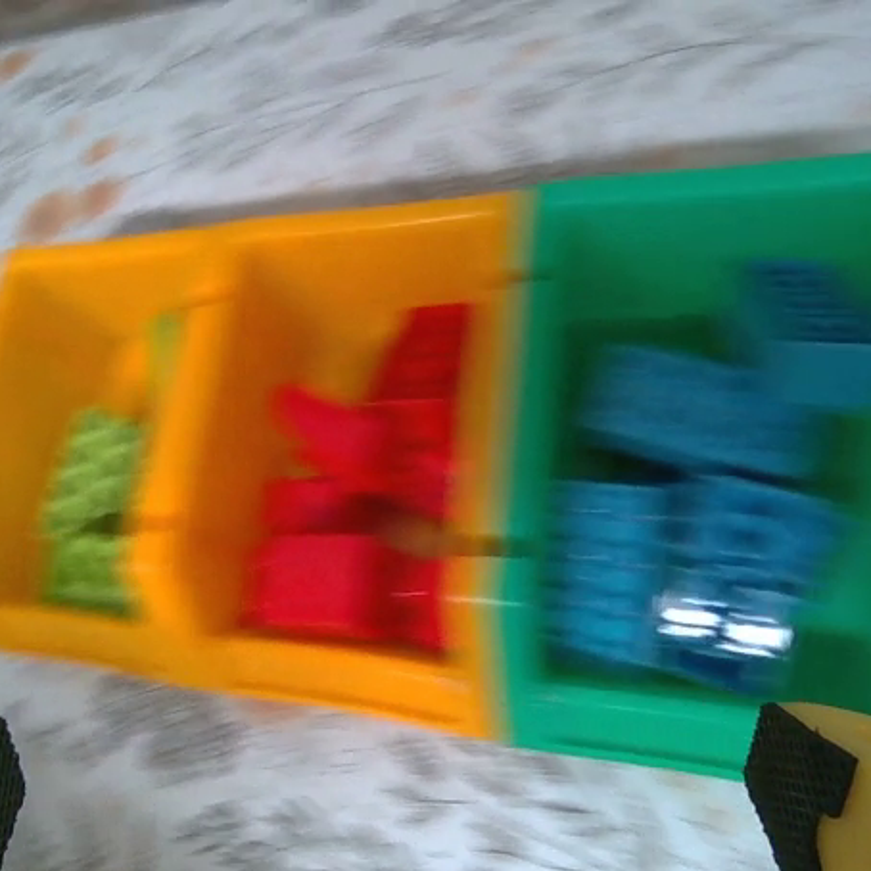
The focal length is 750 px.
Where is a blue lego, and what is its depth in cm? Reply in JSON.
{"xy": [822, 353], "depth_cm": 20.3}
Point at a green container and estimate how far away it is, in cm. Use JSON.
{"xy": [639, 254], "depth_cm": 25.8}
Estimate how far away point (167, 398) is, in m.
0.281
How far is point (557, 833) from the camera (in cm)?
25.9
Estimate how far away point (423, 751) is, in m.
0.284
